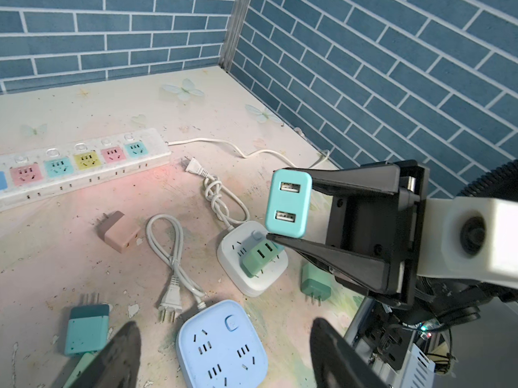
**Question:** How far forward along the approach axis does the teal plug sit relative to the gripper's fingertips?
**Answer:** 0.080 meters

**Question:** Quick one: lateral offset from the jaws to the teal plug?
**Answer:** 0.042 meters to the right

